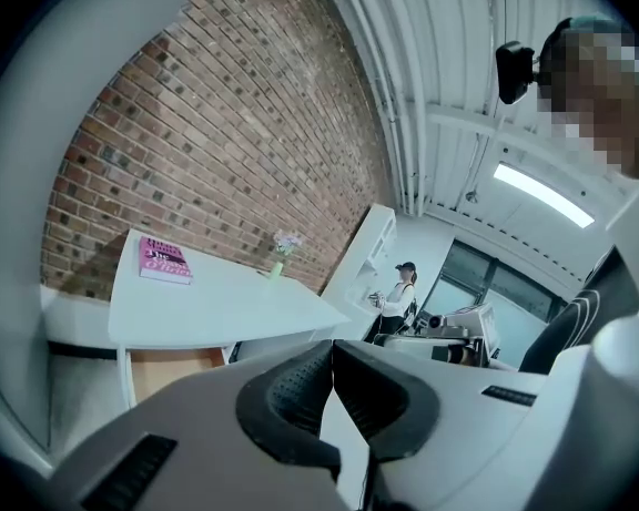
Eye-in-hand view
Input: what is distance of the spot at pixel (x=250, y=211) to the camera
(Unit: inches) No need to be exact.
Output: 39 inches
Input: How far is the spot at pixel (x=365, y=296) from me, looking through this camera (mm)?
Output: 2589 millimeters
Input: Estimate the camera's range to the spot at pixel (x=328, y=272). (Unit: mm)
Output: 2068 millimeters
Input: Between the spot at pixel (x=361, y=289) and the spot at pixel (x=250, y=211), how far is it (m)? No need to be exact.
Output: 2.05 meters
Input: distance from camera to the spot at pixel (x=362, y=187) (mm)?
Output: 1816 millimeters
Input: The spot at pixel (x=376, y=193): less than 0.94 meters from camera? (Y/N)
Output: N
